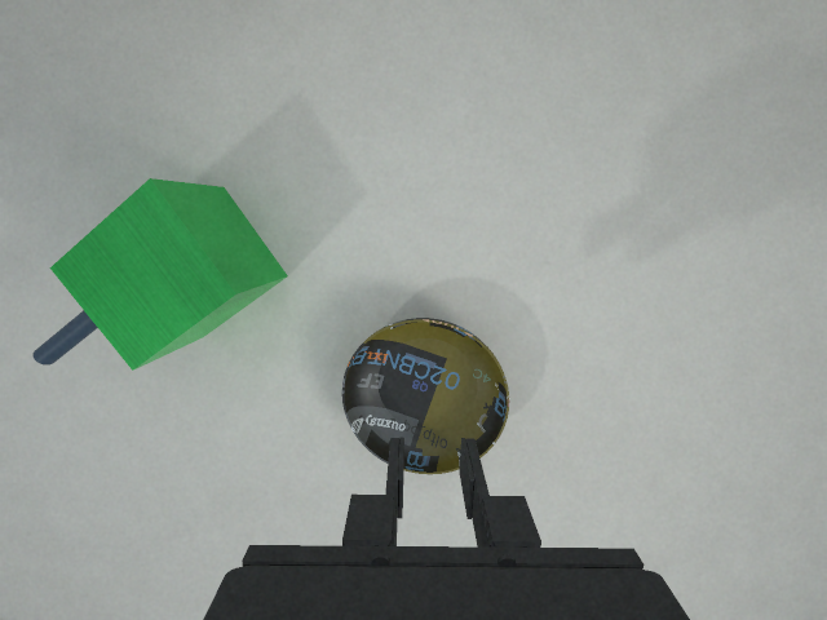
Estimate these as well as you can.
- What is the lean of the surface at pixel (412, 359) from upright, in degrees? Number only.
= 90
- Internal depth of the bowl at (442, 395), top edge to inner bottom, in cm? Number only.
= 2.1
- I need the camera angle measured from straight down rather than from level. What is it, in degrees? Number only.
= 15
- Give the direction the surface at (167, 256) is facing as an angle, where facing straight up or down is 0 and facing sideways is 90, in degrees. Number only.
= 0
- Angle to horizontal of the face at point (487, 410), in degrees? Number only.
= 39
